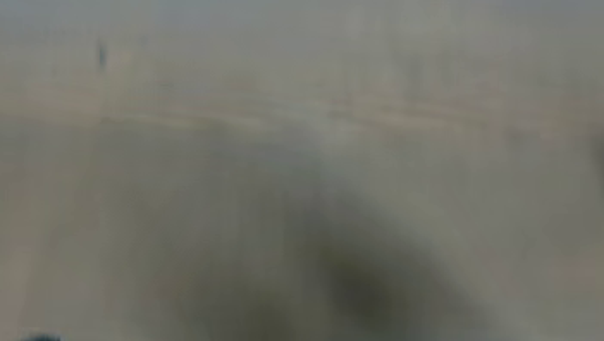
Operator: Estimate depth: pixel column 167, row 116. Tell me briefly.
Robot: Looking through the camera, pixel column 167, row 116 is about 413mm away.
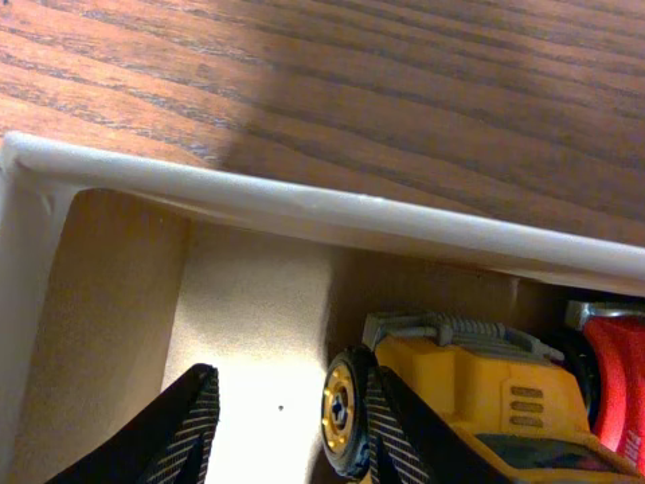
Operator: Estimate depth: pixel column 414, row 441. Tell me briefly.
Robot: Looking through the camera, pixel column 414, row 441 is about 67mm away.
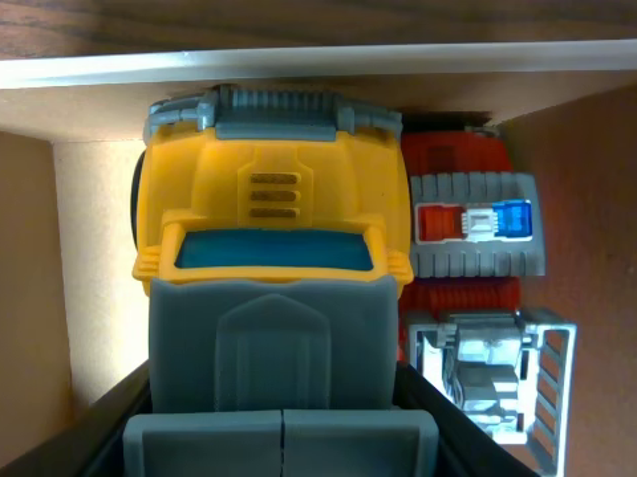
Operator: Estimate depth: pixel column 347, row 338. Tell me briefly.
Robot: Looking through the camera, pixel column 347, row 338 is about 74mm away.
